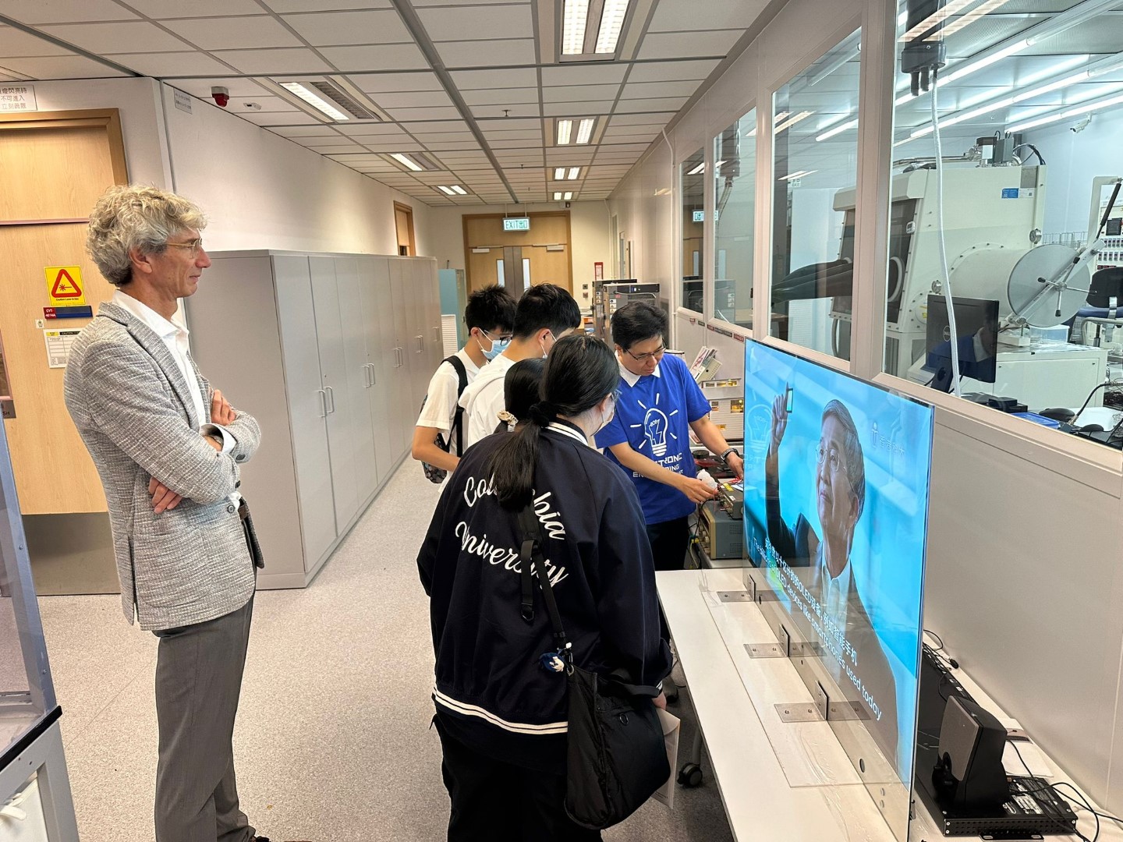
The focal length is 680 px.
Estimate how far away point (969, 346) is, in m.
1.976
